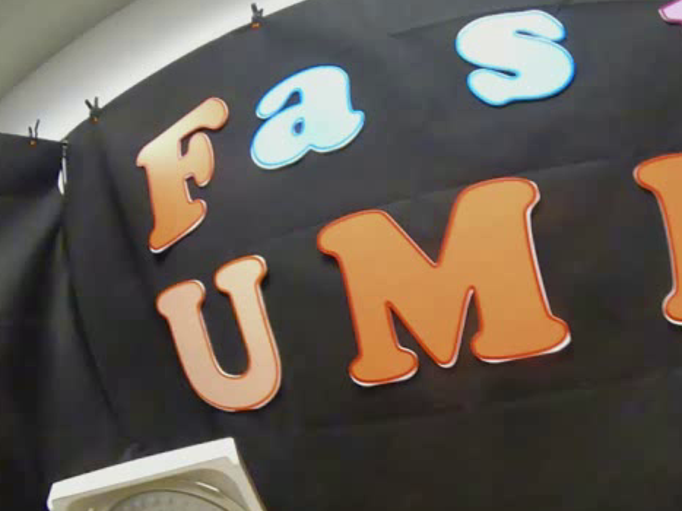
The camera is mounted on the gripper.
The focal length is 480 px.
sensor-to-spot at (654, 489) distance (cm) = 52
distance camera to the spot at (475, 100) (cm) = 73
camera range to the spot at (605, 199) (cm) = 62
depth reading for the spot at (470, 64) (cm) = 74
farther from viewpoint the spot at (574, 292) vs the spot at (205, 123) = spot at (205, 123)
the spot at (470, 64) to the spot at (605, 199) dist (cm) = 36
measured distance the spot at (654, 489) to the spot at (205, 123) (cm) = 117
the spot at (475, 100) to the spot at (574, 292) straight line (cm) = 40
